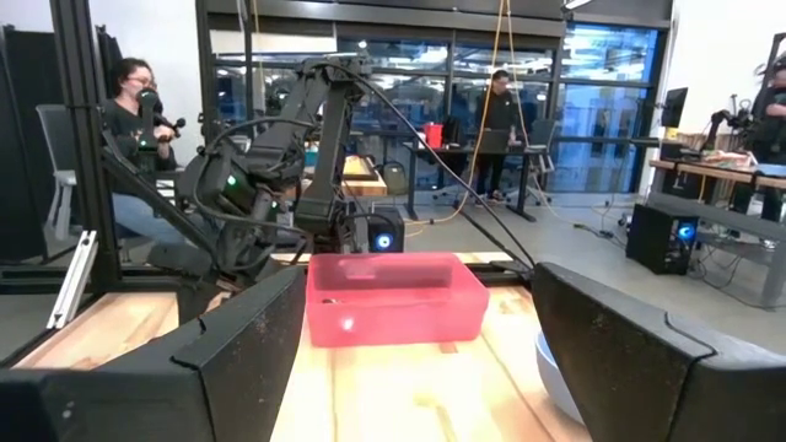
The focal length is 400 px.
fingertip plane to the pink bin near [377, 312]	35.1 cm
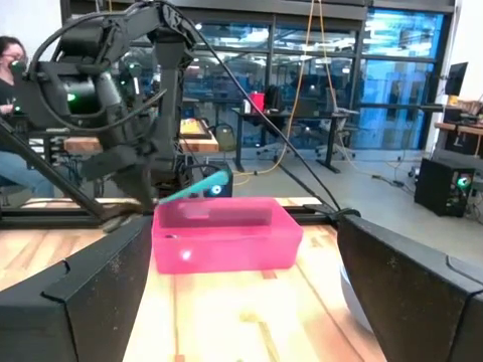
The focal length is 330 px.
fingertip plane to the pink bin near [235, 237]	36.7 cm
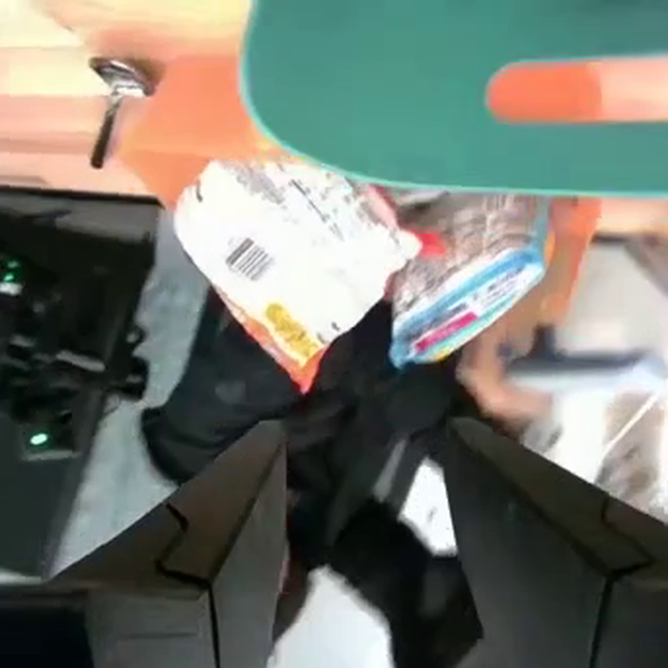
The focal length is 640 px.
fingertip plane to the food packet near [296, 250]	22.1 cm
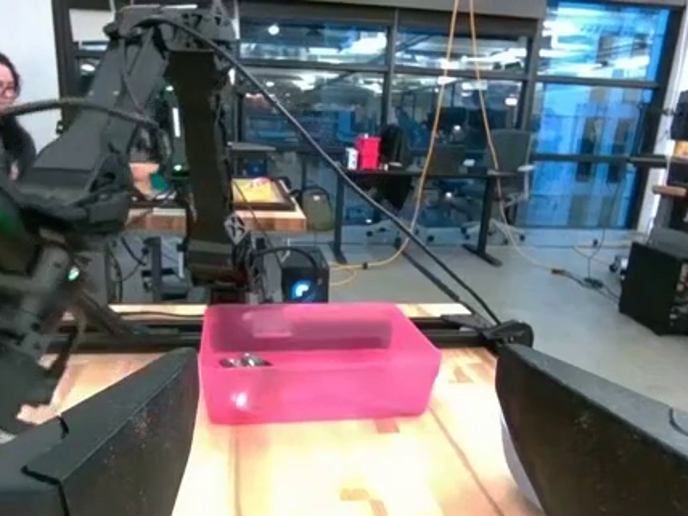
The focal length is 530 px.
fingertip plane to the pink bin near [351, 376]	37.2 cm
